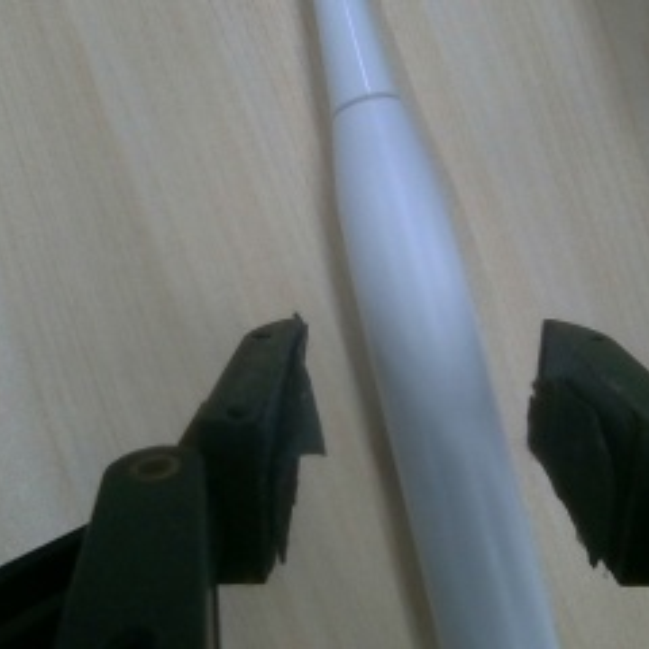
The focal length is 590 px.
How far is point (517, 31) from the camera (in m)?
0.152
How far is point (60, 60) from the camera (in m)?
0.138
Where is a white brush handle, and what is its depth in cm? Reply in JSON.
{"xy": [417, 312], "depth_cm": 12.4}
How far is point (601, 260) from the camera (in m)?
0.153
